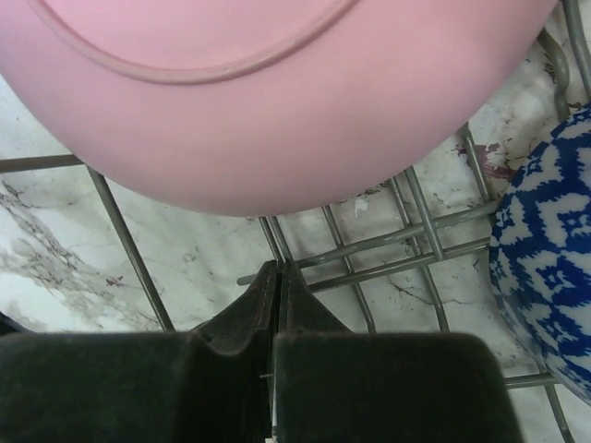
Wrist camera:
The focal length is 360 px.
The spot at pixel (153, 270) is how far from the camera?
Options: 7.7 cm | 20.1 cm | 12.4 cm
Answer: 20.1 cm
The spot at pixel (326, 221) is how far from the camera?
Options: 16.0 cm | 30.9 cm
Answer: 16.0 cm
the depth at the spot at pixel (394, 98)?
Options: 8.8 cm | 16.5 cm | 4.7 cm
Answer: 8.8 cm
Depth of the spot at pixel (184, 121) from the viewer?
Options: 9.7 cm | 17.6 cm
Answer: 9.7 cm
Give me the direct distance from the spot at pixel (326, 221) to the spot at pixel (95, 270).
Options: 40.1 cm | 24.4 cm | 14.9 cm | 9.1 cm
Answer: 14.9 cm
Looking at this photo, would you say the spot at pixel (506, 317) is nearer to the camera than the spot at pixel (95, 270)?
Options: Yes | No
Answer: Yes
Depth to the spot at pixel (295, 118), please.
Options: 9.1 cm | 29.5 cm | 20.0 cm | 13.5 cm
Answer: 9.1 cm
